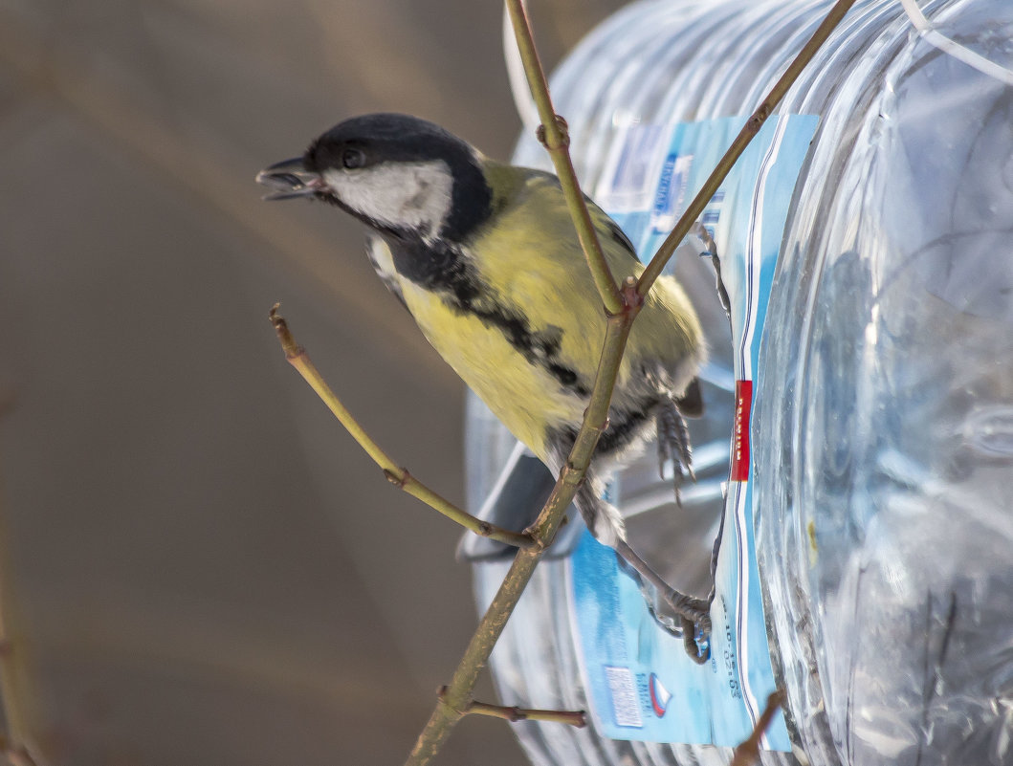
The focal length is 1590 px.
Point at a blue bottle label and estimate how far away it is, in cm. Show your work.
Position in the image: (614, 601)
Edges: (670, 737), (720, 120)
Span in pixels = sqrt((720 - 670)^2 + (737 - 120)^2) = 619 px
Real span ≈ 10.6 cm
Distance from the camera = focal length * real span / span in pixels = 1590 * 10.6 / 619 = 27.2 cm
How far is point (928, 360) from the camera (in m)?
0.248
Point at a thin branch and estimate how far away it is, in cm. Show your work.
Position in the image: (378, 453)
Edges: (271, 319), (530, 546)
Span in pixels = sqrt((530 - 271)^2 + (546 - 319)^2) = 344 px
Real span ≈ 4.3 cm
Distance from the camera = focal length * real span / span in pixels = 1590 * 4.3 / 344 = 19.9 cm
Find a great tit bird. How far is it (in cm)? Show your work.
Position in the image: (513, 295)
Edges: (346, 121), (707, 620)
Span in pixels = sqrt((707 - 346)^2 + (620 - 121)^2) = 616 px
Real span ≈ 9.3 cm
Distance from the camera = focal length * real span / span in pixels = 1590 * 9.3 / 616 = 24.0 cm
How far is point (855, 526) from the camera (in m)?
0.250
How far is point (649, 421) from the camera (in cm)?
26.1
